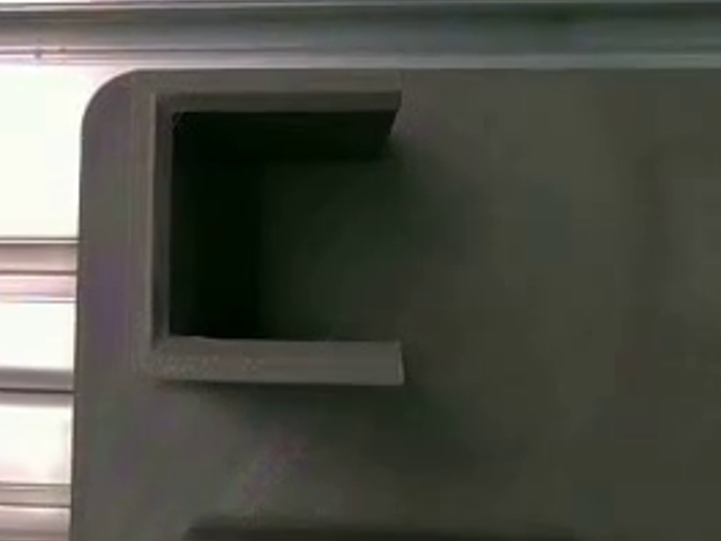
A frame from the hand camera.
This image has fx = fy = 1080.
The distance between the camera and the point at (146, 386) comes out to 6.7 in.
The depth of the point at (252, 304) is 6.8 in.
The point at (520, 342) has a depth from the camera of 6.9 in.
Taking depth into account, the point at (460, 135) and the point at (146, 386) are 2.5 in apart.
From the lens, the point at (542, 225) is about 7.0 in away.
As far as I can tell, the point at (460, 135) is 6.9 in from the camera.
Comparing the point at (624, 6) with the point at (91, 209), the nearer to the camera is the point at (91, 209).
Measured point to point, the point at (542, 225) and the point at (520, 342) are 0.7 in apart.
